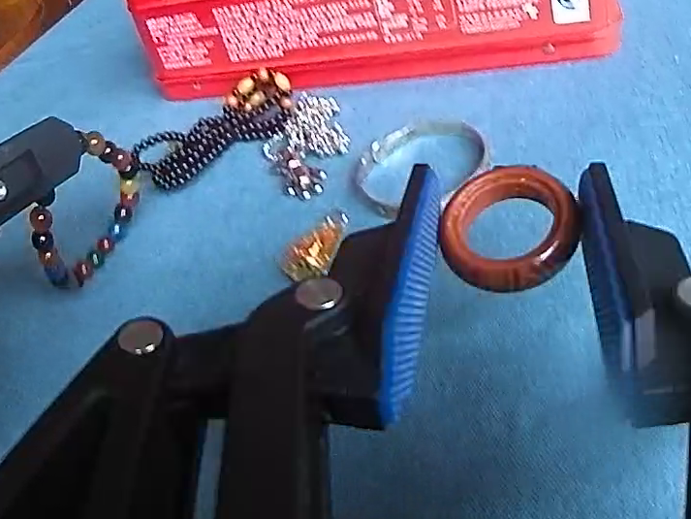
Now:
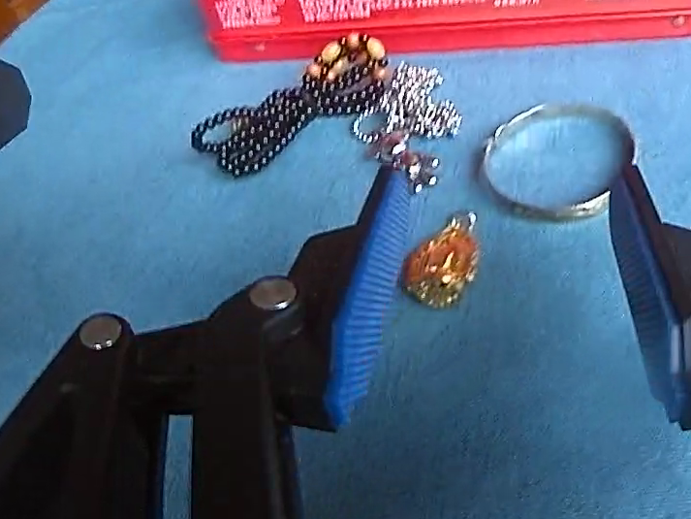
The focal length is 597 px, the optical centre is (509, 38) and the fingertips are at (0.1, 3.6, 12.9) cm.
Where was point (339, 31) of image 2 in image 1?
[256, 69]
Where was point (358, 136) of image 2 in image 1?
[267, 156]
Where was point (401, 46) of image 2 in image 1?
[312, 80]
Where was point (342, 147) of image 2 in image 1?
[253, 165]
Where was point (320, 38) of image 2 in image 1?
[242, 75]
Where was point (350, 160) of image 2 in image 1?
[259, 176]
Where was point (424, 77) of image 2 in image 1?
[323, 105]
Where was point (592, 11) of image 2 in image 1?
[471, 42]
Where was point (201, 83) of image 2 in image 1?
[149, 118]
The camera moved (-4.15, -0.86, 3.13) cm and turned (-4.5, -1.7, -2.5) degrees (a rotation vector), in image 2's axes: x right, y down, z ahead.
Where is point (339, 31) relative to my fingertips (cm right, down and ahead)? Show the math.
Match in image 1: (256, 69)
Lens distortion: too large to triangulate
Depth by eye ≈ 24.4 cm
Right of the camera ≈ -7.1 cm
Down from the camera ≈ -0.3 cm
Offset = (right, down, depth) − fingertips = (-7.1, -0.3, 24.4) − (0.1, 3.6, 12.9) = (-7.2, -3.9, 11.5) cm
Is that point where the fingertips would close? no
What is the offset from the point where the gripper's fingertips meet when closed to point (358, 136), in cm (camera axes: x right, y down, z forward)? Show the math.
Match in image 1: (267, 156)
Lens distortion: too large to triangulate
Depth by eye ≈ 20.4 cm
Right of the camera = (x − centre x) × depth / focal length = (358 − 509) × 20.4 / 597 = -5.2 cm
Down from the camera = (y − centre y) × depth / focal length = (136 − 38) × 20.4 / 597 = 3.3 cm
Offset = (right, down, depth) − fingertips = (-5.2, 3.3, 20.4) − (0.1, 3.6, 12.9) = (-5.3, -0.3, 7.5) cm
Is that point where the fingertips would close? no
